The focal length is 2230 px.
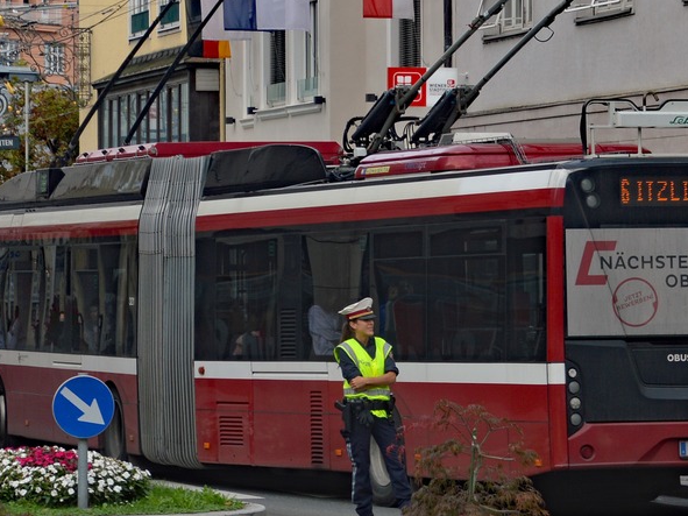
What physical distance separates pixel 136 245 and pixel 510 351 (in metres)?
6.30

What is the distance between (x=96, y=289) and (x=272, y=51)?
59.7 ft

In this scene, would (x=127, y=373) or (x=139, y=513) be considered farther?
(x=127, y=373)

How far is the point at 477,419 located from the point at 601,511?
469 cm

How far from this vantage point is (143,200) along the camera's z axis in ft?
71.9

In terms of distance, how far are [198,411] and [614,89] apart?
403 inches

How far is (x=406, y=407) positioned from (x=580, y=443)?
2.01 meters

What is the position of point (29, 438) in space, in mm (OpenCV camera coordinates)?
(-3498, 2007, 24912)

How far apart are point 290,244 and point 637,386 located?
4.23 metres

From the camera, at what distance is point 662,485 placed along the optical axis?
17581mm

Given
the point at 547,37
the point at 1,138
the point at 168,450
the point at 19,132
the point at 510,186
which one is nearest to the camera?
the point at 510,186

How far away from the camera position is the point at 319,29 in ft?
124

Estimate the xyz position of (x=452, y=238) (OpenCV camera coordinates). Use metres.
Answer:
(0.83, -0.15, 17.18)

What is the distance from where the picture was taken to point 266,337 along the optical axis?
1967 cm

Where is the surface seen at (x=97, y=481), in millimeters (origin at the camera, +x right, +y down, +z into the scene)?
(-1947, 1762, 17669)

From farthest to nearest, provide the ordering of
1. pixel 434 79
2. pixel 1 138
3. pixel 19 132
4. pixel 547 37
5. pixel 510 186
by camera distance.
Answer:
pixel 19 132 > pixel 1 138 > pixel 547 37 > pixel 434 79 > pixel 510 186

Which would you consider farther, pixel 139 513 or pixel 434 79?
pixel 434 79

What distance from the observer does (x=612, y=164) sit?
16.3m

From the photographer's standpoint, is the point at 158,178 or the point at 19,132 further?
the point at 19,132

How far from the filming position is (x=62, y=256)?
2374cm

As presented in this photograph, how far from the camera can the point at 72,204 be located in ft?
78.0

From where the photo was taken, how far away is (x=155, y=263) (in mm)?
21431

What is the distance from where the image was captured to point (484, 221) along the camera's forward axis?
55.3 feet
